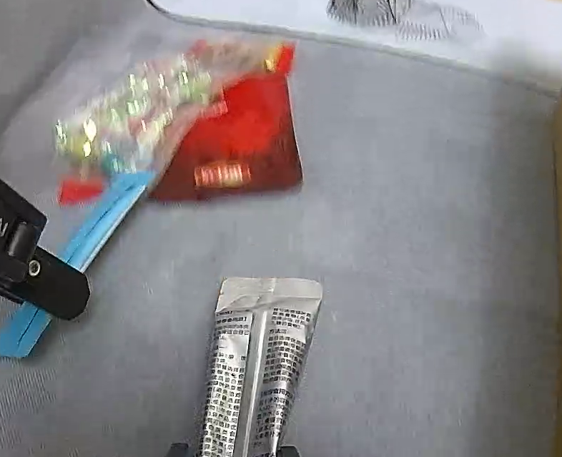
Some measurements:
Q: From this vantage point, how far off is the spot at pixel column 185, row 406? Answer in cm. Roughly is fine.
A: 19 centimetres
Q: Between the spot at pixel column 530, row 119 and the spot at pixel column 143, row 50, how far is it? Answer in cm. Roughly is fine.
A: 26 centimetres
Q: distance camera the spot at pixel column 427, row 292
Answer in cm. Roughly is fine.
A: 22 centimetres
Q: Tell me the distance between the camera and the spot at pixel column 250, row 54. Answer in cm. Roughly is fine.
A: 34 centimetres
